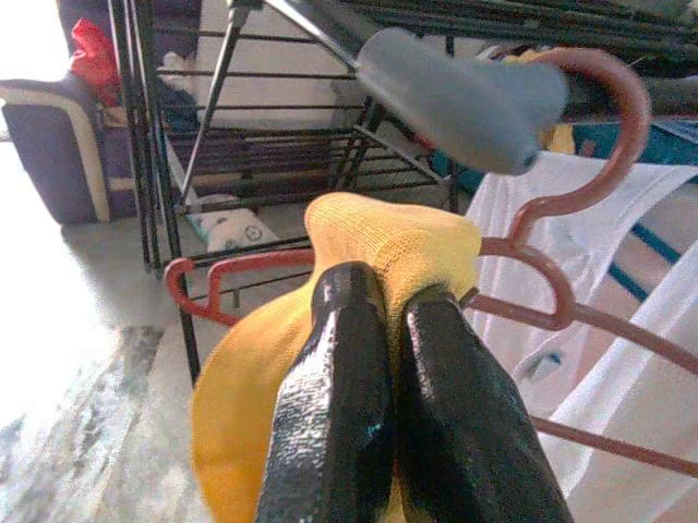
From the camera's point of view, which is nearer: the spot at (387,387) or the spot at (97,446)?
When the spot at (387,387) and the spot at (97,446) are compared by distance to the camera, the closer is the spot at (387,387).
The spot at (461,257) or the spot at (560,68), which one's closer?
Comparing the spot at (560,68) with the spot at (461,257), the nearer to the camera is the spot at (461,257).
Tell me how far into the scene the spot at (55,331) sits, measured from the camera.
The z-distance from the camera to the spot at (55,331) is 41.1 inches.
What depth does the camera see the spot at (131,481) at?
The distance between the lens and the spot at (131,481) is 30.7 inches.
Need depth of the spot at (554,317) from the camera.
From where the picture was taken, the spot at (554,317) is about 7.9 inches away.
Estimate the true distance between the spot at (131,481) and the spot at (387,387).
Between the spot at (131,481) and the spot at (387,387), the distance is 35.6 inches.
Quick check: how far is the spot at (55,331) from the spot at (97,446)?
The actual distance between the spot at (55,331) and the spot at (97,446) is close to 14.3 inches.
